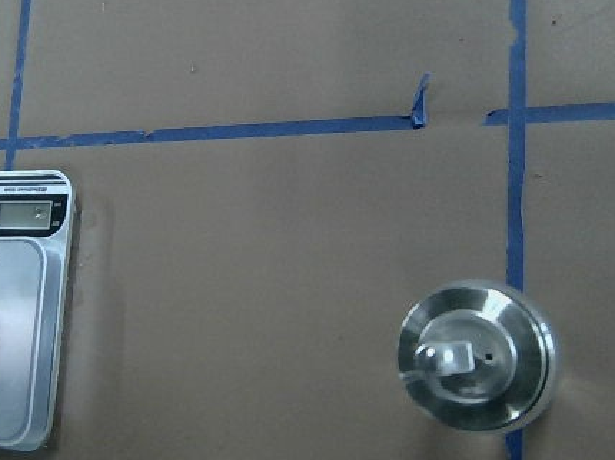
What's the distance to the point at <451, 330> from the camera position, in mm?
Roughly 237 mm.
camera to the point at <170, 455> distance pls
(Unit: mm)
The point at <170, 455> sits about 445 mm away.
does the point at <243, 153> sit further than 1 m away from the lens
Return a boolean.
False
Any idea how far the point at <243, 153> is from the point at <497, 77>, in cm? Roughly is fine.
My estimate is 17 cm.
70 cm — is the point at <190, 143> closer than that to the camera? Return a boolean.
True
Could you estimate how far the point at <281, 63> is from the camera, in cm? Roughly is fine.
Estimated at 46 cm.
